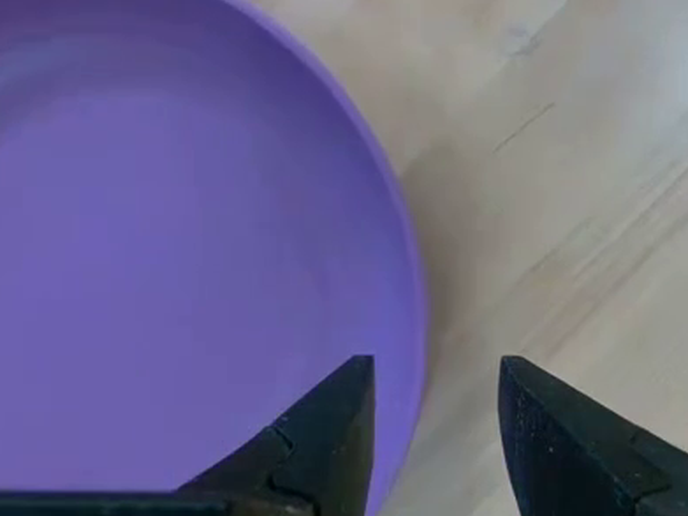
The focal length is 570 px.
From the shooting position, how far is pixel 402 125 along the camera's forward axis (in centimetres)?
16.6

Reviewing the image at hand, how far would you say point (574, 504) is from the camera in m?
0.069

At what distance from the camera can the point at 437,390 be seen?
0.173 m

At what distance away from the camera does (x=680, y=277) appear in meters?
0.155

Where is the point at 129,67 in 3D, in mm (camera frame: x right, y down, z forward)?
(-61, -54, 171)

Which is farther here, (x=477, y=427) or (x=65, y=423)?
(x=65, y=423)

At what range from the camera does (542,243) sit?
0.531ft

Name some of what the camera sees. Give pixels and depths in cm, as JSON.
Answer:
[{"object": "purple plate", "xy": [90, 226], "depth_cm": 18.5}]

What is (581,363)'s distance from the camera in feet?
0.536

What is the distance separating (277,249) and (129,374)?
0.216ft

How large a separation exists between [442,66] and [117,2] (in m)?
0.089

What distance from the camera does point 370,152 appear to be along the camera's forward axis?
151mm

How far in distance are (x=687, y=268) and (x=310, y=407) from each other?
128 mm

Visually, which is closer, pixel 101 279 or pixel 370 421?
pixel 370 421

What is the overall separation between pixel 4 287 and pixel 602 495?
0.632 feet

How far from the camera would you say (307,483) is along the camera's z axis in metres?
0.060

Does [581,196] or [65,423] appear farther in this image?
[65,423]

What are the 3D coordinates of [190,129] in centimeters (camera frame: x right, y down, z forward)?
(-4.4, -3.8, 17.3)
